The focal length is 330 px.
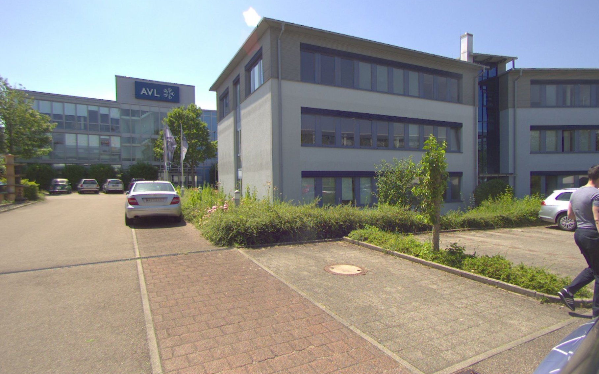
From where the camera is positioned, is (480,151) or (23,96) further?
(23,96)

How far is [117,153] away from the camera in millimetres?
43183

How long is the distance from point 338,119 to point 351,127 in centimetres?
99

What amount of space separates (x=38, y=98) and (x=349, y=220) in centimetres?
4481

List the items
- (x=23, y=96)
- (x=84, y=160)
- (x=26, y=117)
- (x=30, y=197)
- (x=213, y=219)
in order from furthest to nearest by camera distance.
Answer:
(x=84, y=160) → (x=23, y=96) → (x=26, y=117) → (x=30, y=197) → (x=213, y=219)

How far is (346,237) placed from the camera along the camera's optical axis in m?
8.27

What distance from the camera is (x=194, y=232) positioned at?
29.8ft

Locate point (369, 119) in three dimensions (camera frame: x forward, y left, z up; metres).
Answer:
(18.94, -4.06, 3.79)

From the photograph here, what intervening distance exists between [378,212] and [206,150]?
33.2 metres

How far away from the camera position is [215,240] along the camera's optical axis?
755 centimetres

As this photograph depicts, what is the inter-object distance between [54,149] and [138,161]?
372 inches

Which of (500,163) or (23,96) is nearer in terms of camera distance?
(500,163)

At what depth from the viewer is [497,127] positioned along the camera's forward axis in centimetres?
2438

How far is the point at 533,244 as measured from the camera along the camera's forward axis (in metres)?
8.26

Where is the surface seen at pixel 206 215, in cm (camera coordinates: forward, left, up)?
(920, 263, -77)

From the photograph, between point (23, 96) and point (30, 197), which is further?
point (23, 96)

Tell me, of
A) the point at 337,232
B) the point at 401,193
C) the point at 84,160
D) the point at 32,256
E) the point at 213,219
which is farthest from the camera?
the point at 84,160

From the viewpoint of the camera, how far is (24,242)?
7775mm

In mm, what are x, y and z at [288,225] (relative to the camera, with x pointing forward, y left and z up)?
(7898, 254, -909)

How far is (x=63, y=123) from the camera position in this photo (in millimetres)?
39762

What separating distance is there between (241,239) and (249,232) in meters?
0.21

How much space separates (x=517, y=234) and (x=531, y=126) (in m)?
17.6

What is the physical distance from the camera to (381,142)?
19284 millimetres
